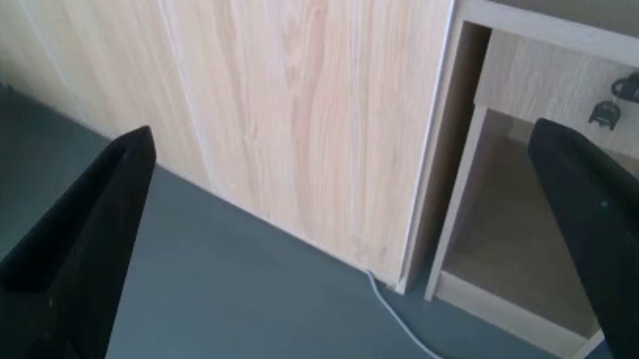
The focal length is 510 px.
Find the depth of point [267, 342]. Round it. It's about 100 cm away.
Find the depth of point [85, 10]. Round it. It's about 85 cm away.
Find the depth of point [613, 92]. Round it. It's about 52 cm away.
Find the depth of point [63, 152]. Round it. It's about 122 cm away.
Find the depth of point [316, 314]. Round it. It's about 103 cm away.
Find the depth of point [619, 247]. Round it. It's about 10 cm away.
